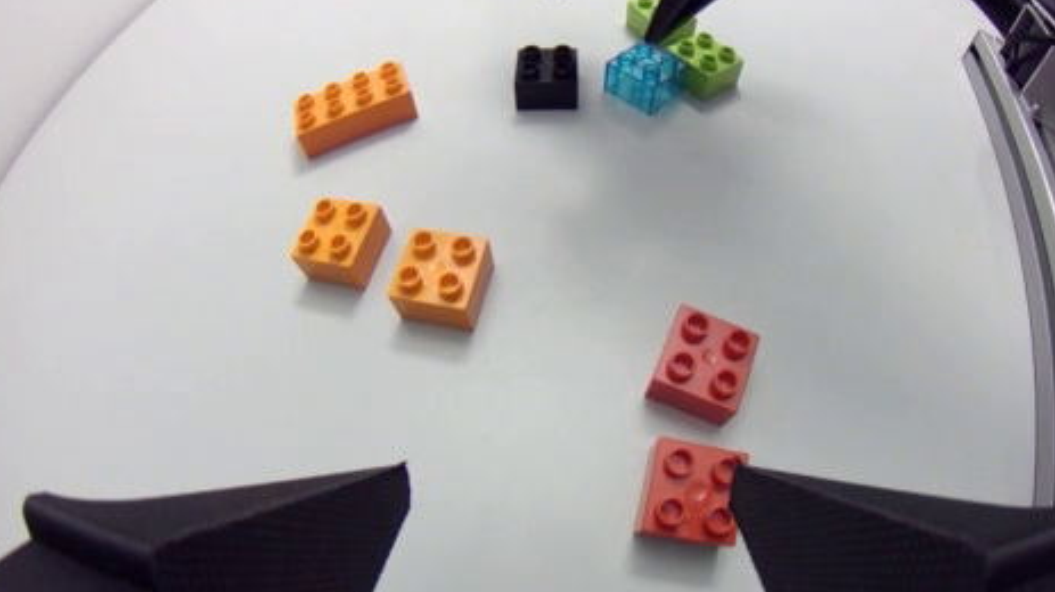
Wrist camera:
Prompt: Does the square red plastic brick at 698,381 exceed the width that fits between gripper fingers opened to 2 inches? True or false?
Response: false

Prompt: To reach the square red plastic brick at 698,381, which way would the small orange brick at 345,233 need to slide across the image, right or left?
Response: right

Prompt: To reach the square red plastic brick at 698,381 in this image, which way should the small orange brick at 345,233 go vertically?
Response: down

